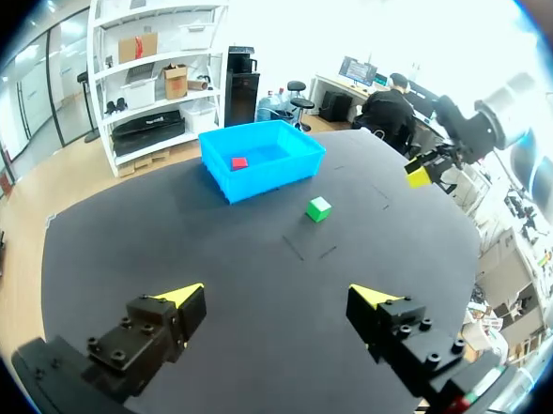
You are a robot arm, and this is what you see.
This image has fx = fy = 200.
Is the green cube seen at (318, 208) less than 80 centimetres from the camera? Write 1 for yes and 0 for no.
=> 1
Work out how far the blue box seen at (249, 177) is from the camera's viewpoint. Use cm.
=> Approximately 33.2 centimetres.
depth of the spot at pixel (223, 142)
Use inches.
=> Approximately 16.6 inches.
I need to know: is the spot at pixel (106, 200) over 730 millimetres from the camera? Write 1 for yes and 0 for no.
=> 0
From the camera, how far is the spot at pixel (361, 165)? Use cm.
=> Approximately 53.7 centimetres.
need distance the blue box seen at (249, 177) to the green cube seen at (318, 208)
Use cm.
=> Approximately 13.0 centimetres.
